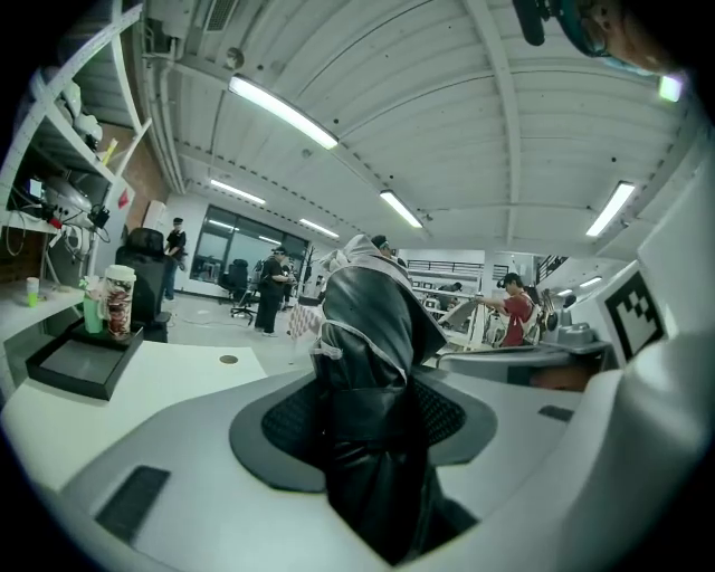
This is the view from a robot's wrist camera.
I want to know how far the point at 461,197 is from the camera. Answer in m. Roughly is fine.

about 2.3 metres

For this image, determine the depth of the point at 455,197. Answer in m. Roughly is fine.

about 2.4 metres

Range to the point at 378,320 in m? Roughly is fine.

about 0.1 metres

